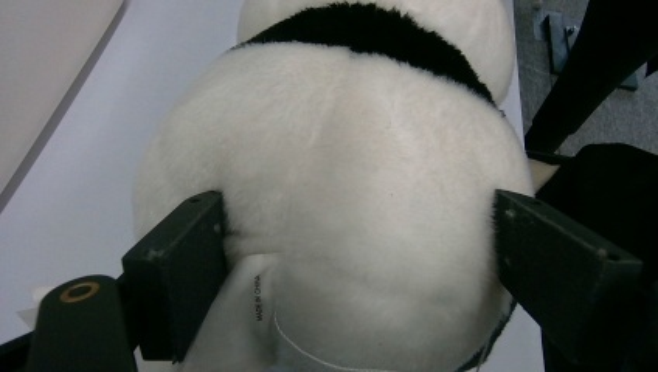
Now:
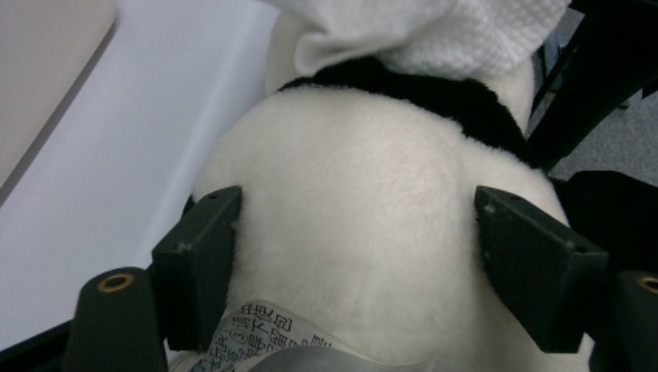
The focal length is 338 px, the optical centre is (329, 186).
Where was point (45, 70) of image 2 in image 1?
[61, 45]
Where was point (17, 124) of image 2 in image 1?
[37, 97]
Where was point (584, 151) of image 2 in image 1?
[591, 134]
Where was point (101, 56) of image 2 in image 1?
[112, 34]
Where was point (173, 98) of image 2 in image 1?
[183, 73]
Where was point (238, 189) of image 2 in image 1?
on the gripper
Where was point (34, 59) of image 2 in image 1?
[51, 34]
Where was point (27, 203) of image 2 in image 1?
[48, 174]
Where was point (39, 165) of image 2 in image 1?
[58, 138]
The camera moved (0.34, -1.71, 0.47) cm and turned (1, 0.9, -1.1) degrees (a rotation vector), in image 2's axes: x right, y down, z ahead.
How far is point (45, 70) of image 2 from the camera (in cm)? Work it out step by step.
Match in image 1: (61, 45)
Lens distortion: small
Without the rotation = (61, 45) rotated by (-1, -0.9, 1.1) degrees = (57, 45)
Disparity in y = 45 - 70 = -25 px
Pixels from centre = 45 - 186 = -141 px
Depth = (focal length * move down - pixels from centre * move ahead) / disparity = (338 * (-1.71) - (-141) * 0.47) / (-25) = (-577.98 - (-66.27)) / (-25) = -511.71 / (-25) = 20.5 cm
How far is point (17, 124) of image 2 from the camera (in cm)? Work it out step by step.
Match in image 1: (37, 97)
Lens distortion: small
Without the rotation = (37, 97) rotated by (-1, -0.9, 1.1) degrees = (31, 96)
Disparity in y = 96 - 124 = -28 px
Pixels from centre = 96 - 186 = -90 px
Depth = (focal length * move down - pixels from centre * move ahead) / disparity = (338 * (-1.71) - (-90) * 0.47) / (-28) = (-577.98 - (-42.3)) / (-28) = -535.68 / (-28) = 19.1 cm
